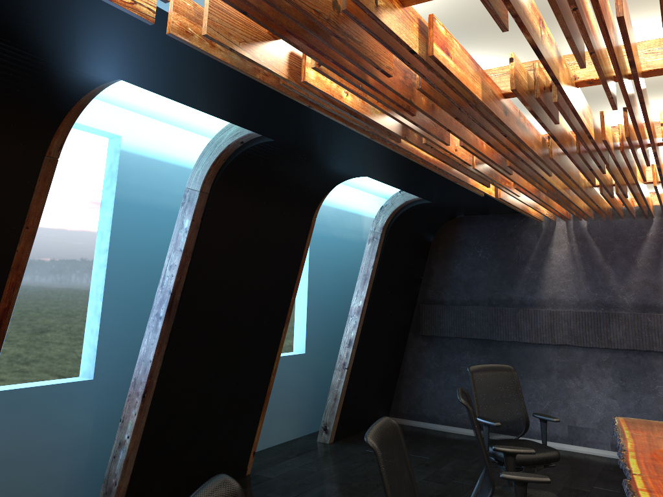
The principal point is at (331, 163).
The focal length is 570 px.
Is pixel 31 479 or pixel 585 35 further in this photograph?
pixel 31 479

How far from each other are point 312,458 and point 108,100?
15.0ft

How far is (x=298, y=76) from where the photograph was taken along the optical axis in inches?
117

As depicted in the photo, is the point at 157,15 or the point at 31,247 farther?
the point at 31,247

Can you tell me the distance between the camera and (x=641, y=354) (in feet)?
23.0

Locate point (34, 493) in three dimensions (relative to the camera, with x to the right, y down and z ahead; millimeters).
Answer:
(-2347, 2611, 4489)

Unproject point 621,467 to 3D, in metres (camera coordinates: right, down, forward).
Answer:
(1.93, 2.02, 3.77)

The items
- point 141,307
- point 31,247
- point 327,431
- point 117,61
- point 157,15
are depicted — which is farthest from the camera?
point 327,431

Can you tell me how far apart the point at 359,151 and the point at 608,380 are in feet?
16.1

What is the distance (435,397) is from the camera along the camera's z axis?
825 cm

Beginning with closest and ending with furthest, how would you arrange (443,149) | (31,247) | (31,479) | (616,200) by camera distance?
(31,247) → (443,149) → (31,479) → (616,200)

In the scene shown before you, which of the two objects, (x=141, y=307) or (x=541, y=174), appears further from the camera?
(x=141, y=307)

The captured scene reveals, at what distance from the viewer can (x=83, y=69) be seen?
317 cm

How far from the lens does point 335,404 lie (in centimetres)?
725

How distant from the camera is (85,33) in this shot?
273 centimetres

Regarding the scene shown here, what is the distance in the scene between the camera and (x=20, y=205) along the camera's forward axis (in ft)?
11.4

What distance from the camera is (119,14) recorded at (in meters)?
2.52

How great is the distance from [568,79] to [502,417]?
3.64 metres

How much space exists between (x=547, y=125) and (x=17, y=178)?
3.26 metres

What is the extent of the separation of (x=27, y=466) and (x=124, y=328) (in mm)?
1286

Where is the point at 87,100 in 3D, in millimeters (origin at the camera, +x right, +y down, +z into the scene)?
(-1535, -395, 3576)

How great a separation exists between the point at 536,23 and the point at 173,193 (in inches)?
176

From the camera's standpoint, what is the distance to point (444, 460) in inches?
260
